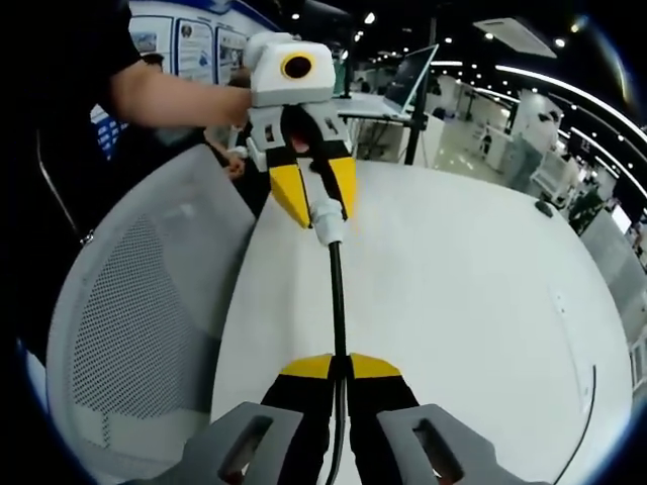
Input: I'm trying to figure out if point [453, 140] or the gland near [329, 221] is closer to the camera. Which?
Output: gland near [329, 221]
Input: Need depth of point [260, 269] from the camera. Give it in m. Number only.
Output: 0.282
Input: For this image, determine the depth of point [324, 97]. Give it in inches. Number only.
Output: 6.5
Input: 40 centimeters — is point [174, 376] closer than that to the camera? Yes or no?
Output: yes
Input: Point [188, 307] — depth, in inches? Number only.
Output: 7.8
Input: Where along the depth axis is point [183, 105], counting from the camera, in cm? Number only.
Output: 18.3
